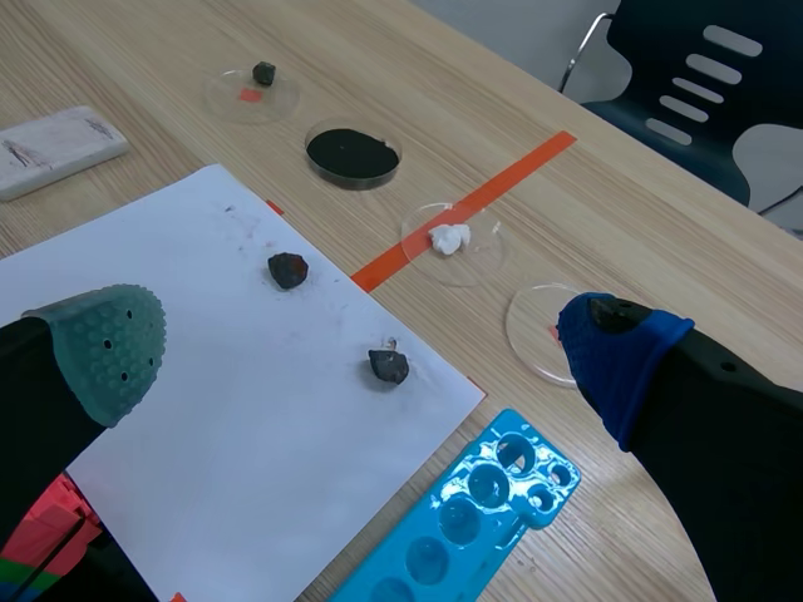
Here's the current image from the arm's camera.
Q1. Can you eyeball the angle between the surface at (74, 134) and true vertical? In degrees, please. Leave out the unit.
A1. 89

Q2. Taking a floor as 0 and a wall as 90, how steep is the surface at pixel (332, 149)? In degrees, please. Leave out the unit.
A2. 2

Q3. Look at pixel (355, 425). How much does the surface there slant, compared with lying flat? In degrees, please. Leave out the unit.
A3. 1

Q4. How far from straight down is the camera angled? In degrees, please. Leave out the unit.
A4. 36

